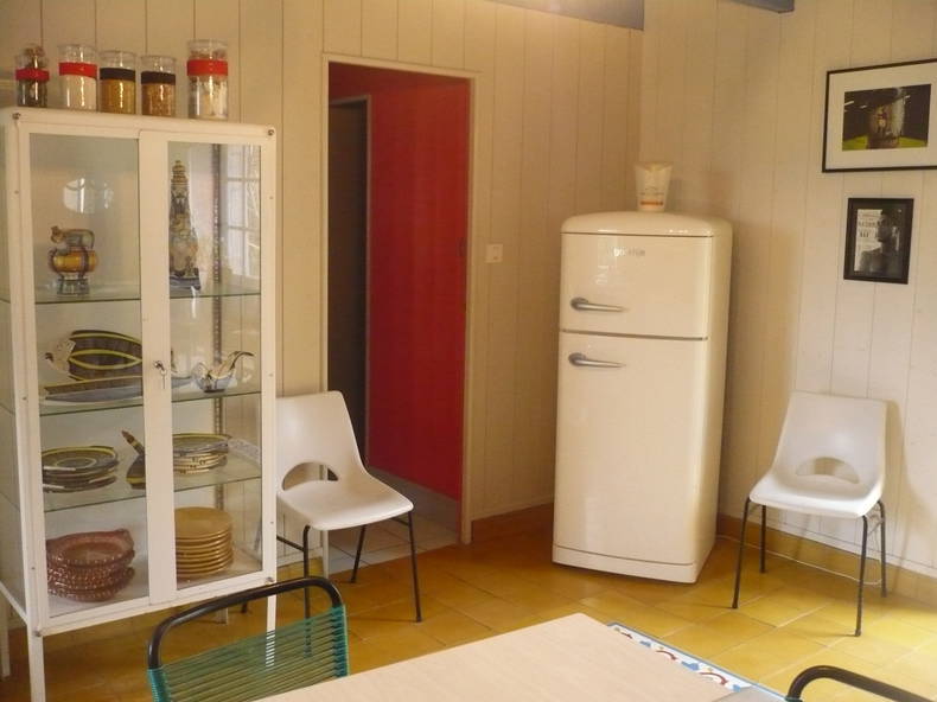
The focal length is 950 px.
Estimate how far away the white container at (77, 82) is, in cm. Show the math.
Opposite edges: (77, 44), (77, 110)
Actual size ≈ 18.0 cm
Size in pixels = 110 − 44 = 66 px
Depth = focal length × actual size / size in pixels = 950 × 18.0 / 66 = 259.1 cm
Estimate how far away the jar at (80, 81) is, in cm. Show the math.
Opposite edges: (78, 44), (78, 110)
Actual size ≈ 18.1 cm
Size in pixels = 110 − 44 = 66 px
Depth = focal length × actual size / size in pixels = 950 × 18.1 / 66 = 260.5 cm
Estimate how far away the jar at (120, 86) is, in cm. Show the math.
Opposite edges: (118, 50), (117, 113)
Actual size ≈ 18.0 cm
Size in pixels = √((118 − 117)² + (113 − 50)²) = 63 px
Depth = focal length × actual size / size in pixels = 950 × 18.0 / 63 = 271.4 cm
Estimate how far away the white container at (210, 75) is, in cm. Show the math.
Opposite edges: (207, 39), (207, 119)
Actual size ≈ 23.6 cm
Size in pixels = 119 − 39 = 80 px
Depth = focal length × actual size / size in pixels = 950 × 23.6 / 80 = 280.2 cm
